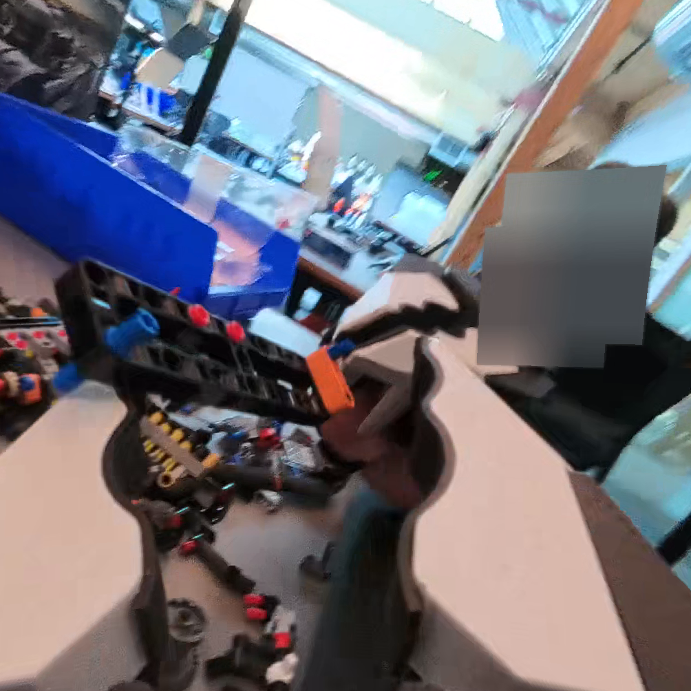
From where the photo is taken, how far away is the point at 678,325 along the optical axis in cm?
394.0

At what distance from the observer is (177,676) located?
0.611 feet

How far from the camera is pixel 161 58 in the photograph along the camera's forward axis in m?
3.24

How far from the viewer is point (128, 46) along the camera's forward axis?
3532 millimetres

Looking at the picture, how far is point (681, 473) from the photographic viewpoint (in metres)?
4.42

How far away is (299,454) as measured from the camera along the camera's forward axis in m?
0.41
